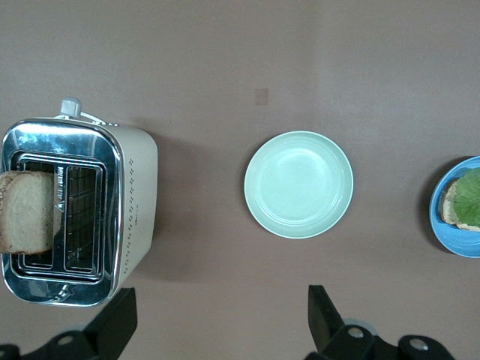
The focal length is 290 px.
gap between jaw tips and the toaster at <102, 163>, in millimeters? A rough figure will do. Answer in JSON.
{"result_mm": 265}

How far left or right of the fingertips is the bread slice at <25, 190>, in millimeters? A rough figure will do. Answer in JSON. Count left as positive.
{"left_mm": 244}

What's the left-right separation from the fingertips to the mint-green plate at <298, 176>, in millimeters? A rough figure will do. Answer in JSON. Use signs: + is left.
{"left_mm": -114}

wrist camera vertical offset from the gripper axis to the mint-green plate at <298, 176>
In millimeters, please. A rough figure will do. Answer in JSON. Use signs: + is up.
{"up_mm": 41}

How far does the TCP still need to travel forward to reach the level of the mint-green plate at <298, 176>, in millimeters? A rough figure will do. Answer in JSON.
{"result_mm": 381}

in gripper frame, up/down to the bread slice at <25, 190>, in millimeters? A rough figure will do. Answer in JSON. Count up as positive.
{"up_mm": 38}

